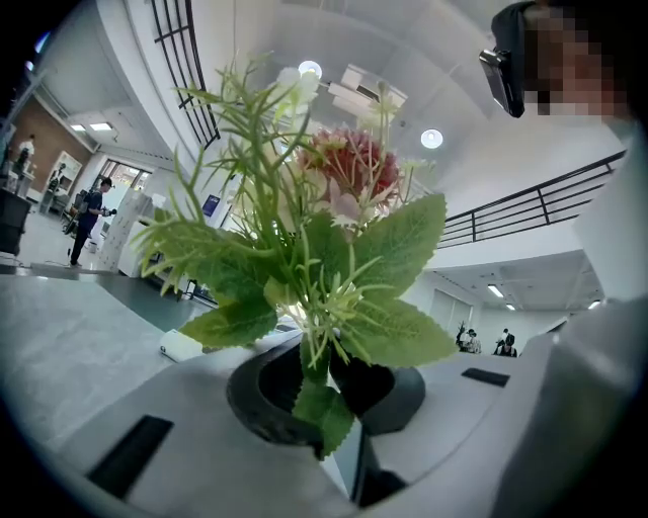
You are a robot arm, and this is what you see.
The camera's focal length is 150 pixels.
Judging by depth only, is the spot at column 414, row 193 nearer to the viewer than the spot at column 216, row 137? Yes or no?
no
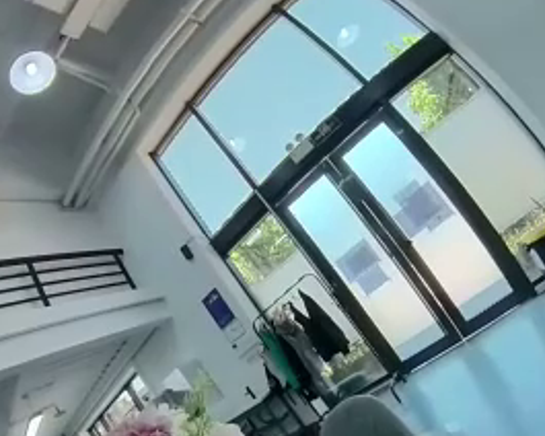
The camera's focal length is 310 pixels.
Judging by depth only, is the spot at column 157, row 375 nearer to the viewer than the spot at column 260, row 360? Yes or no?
no
